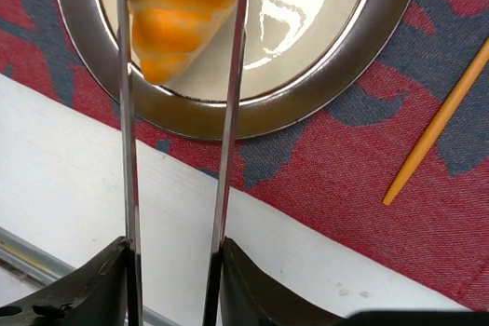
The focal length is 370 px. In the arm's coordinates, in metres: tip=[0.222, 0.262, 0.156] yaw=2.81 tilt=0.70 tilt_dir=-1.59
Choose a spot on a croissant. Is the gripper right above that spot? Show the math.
Croissant: pixel (182, 14)
Going straight down, the gripper lands at: (227, 189)
Gap right in the image ≈ -0.013 m
Gap up in the image ≈ 0.101 m
Image right, in the arm's axes = (cos(yaw), sin(yaw)) = (cos(2.81), sin(2.81)) = (-0.946, 0.326)
Image up, in the arm's axes = (-sin(yaw), cos(yaw)) = (-0.326, -0.946)
Move = gap right × image right + gap up × image up = -0.013 × (-0.946, 0.326) + 0.101 × (-0.326, -0.946) = (-0.021, -0.100) m
New position = tip + move = (0.222, 0.262) + (-0.021, -0.100) = (0.201, 0.162) m
Length of the move = √((-0.021)² + (-0.100)²) = 0.102 m
Lined up (within 0.02 m)? 0.102 ≥ 0.02, so no
